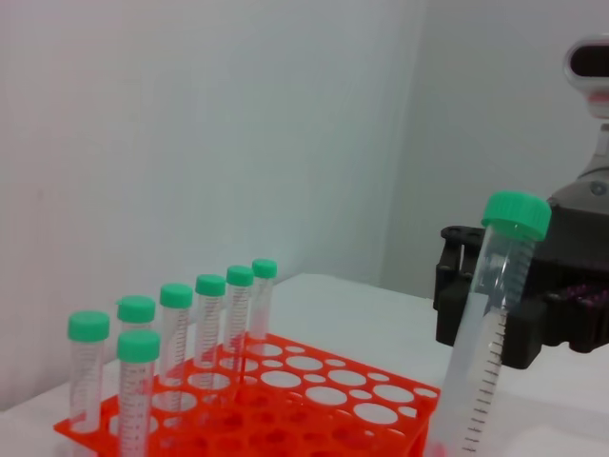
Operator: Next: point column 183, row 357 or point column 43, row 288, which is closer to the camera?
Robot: Point column 183, row 357.
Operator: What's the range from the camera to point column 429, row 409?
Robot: 38.0 centimetres.
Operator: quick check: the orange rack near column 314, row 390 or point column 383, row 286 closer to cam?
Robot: The orange rack near column 314, row 390.
